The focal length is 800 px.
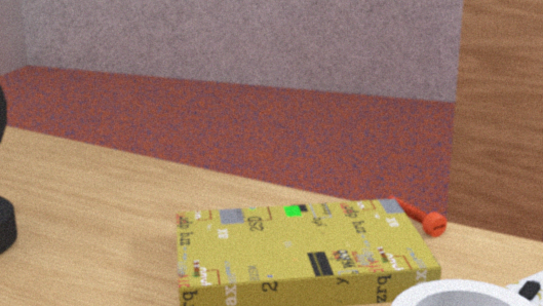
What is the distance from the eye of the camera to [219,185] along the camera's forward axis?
35.73 inches

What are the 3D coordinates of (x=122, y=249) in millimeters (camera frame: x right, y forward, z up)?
(-139, 760, -90)

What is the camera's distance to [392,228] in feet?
2.376

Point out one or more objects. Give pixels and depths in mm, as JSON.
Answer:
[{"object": "plug", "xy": [530, 290], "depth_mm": 656}, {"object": "book", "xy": [298, 258], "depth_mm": 672}, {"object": "bolt", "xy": [428, 222], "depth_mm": 765}]

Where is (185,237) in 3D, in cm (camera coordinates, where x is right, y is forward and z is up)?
(-7.6, 71.3, -7.5)

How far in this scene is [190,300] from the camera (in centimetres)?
63.3

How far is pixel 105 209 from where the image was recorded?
33.32 inches

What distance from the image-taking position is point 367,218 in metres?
0.746

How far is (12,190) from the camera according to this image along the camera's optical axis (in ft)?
2.952

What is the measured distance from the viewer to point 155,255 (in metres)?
0.747

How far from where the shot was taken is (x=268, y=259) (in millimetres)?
671
